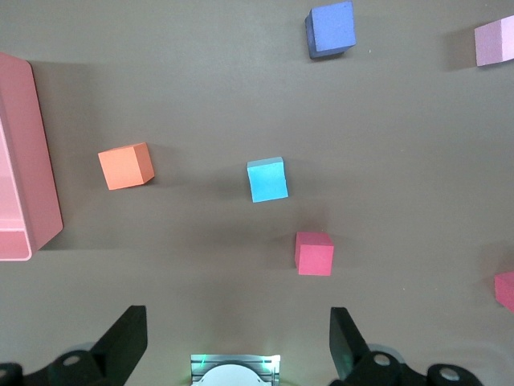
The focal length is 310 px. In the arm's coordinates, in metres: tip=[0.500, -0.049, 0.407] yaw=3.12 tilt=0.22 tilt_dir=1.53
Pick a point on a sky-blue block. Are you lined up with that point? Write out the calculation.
Sky-blue block: pixel (267, 174)
Going straight down, the gripper lands at: (253, 169)
Error right in the image ≈ 0.021 m
Error up in the image ≈ -0.010 m
Image right, in the arm's axes = (cos(yaw), sin(yaw)) = (cos(3.12), sin(3.12)) = (-1.000, 0.022)
Image up, in the arm's axes = (-sin(yaw), cos(yaw)) = (-0.022, -1.000)
Move = error right · image right + error up · image up = 0.021 · (-1.000, 0.022) + (-0.010) · (-0.022, -1.000) = (-0.021, 0.010) m
Target = tip + move = (0.500, -0.049) + (-0.021, 0.010) = (0.479, -0.039) m
Length of the move = √((-0.021)² + 0.010²) = 0.023 m
Lined up (within 0.02 m)? 0.023 ≥ 0.02, so no
